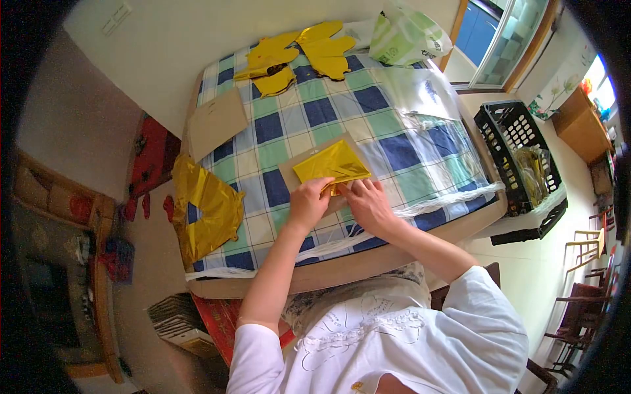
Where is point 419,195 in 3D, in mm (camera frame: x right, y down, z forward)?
(223, 0, 418)

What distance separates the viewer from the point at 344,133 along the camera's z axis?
1.581 feet

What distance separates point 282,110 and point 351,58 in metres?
0.306

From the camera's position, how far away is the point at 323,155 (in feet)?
1.541

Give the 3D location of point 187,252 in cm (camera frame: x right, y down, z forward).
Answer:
(-36.3, 15.6, 44.8)

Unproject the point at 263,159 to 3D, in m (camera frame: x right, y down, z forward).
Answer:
(-0.144, -0.089, 0.488)

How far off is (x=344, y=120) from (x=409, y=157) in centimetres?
18.9

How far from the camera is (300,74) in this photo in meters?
0.555

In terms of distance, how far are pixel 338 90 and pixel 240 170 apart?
0.349 m

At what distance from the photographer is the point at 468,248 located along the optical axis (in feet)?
3.397

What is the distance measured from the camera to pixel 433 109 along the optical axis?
1.579ft

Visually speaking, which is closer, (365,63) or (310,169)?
(310,169)

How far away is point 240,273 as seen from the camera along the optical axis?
1.356 ft

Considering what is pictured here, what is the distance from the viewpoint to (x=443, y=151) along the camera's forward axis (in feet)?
1.482

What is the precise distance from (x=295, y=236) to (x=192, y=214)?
1.065 ft

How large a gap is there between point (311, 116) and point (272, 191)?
22.2cm

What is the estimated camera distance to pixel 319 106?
51.3 centimetres

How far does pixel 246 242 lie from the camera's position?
43.6 cm

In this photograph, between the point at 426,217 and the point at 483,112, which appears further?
the point at 483,112

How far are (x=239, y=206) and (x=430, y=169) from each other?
46.8cm

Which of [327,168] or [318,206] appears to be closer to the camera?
[318,206]
